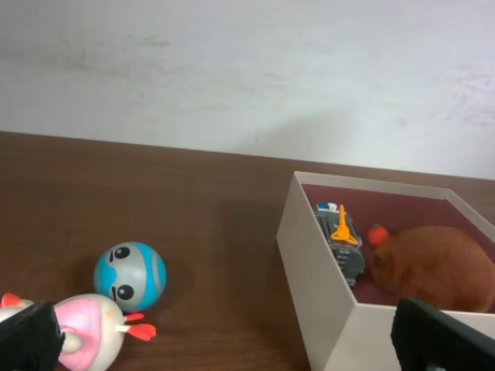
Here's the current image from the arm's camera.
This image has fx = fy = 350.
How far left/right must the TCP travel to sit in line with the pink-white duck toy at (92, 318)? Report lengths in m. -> Left by 0.092 m
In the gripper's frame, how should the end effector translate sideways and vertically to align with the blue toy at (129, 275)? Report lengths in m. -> Left by 0.078 m and down by 0.104 m
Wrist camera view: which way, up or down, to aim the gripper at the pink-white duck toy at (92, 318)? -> Down
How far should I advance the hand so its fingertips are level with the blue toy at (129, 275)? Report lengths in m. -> 0.144 m
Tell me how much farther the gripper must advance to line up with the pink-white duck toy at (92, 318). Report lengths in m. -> 0.102 m
